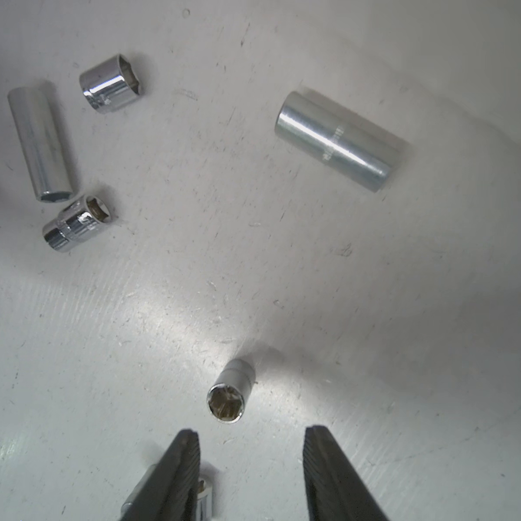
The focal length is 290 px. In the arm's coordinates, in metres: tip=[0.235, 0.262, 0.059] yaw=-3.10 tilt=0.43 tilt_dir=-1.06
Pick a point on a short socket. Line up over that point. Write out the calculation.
Short socket: pixel (226, 395)
Spot straight below the gripper: (251, 390)
Gap right in the image: about -0.009 m
Gap up in the image: about -0.002 m
Image right, in the arm's axes = (cos(yaw), sin(yaw)) = (cos(-3.10), sin(-3.10)) = (-0.999, -0.042)
Image up, in the arm's axes = (-sin(yaw), cos(yaw)) = (0.042, -0.999)
Move = gap right * image right + gap up * image up = -0.009 * (-0.999, -0.042) + (-0.002) * (0.042, -0.999) = (0.009, 0.002) m
Target = tip + move = (0.235, 0.262) + (0.009, 0.002) = (0.244, 0.264) m
Distance to move = sqrt(0.009^2 + 0.002^2) = 0.009 m
Lined up already (within 0.02 m)? 0.009 < 0.02, so yes
